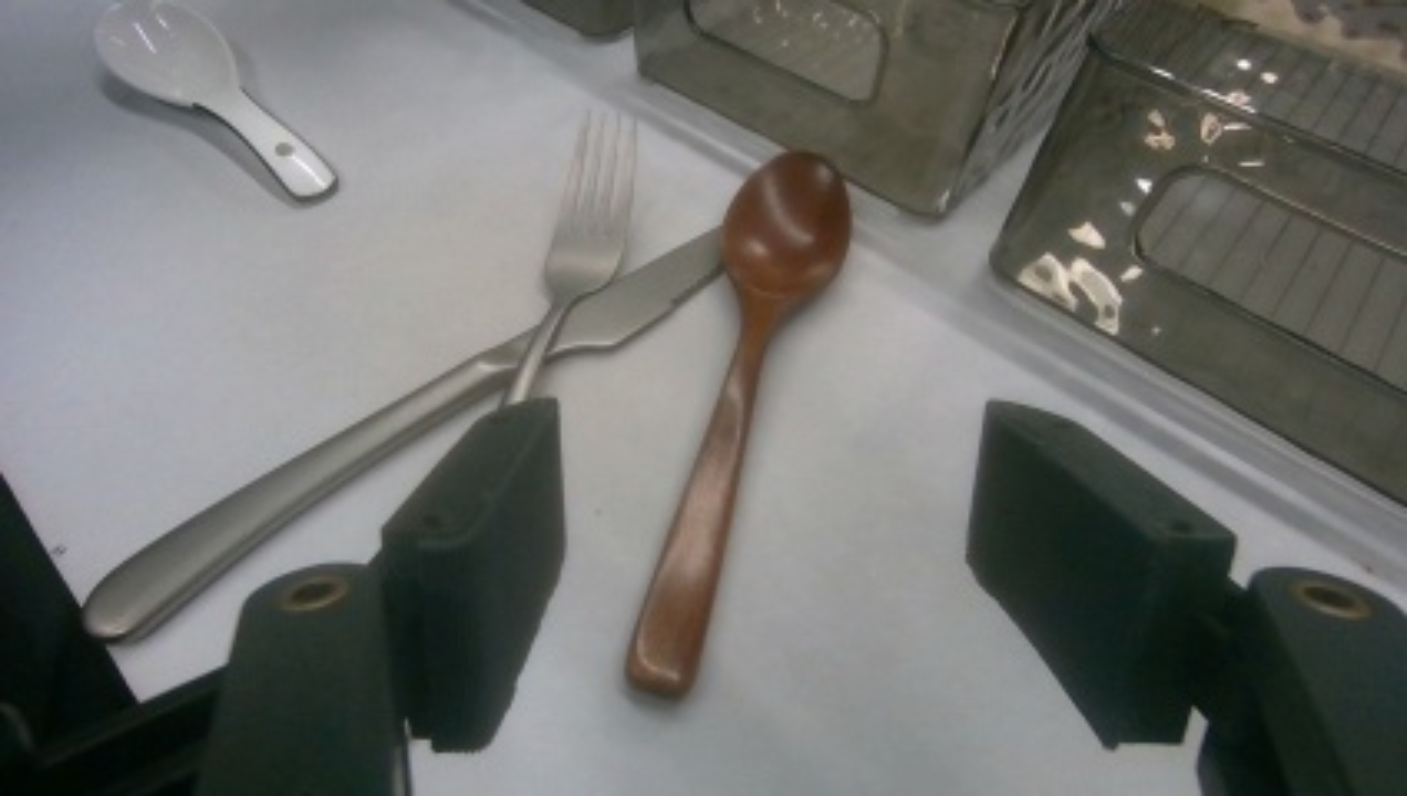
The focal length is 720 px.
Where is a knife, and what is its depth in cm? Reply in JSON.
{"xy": [177, 565], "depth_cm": 16.6}
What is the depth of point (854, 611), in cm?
17.1
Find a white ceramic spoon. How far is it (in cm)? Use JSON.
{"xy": [164, 51], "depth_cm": 28.0}
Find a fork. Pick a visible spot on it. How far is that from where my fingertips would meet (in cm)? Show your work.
Where the fingertips would meet: pixel (759, 440), depth ≈ 11.2 cm
Fork: pixel (592, 217), depth ≈ 24.4 cm
Ahead = object depth − fingertip depth = 24.4 − 11.2 = 13.2 cm
Right of the fingertips ≈ -4.6 cm
Down from the fingertips ≈ -6.8 cm
Straight-line distance = √(ahead² + right² + down²) = √(13.2² + (-4.6)² + (-6.8)²) = 15.5 cm
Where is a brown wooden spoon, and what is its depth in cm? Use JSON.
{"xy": [788, 210], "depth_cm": 22.8}
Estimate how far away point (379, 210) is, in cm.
25.1
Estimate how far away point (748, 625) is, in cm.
16.8
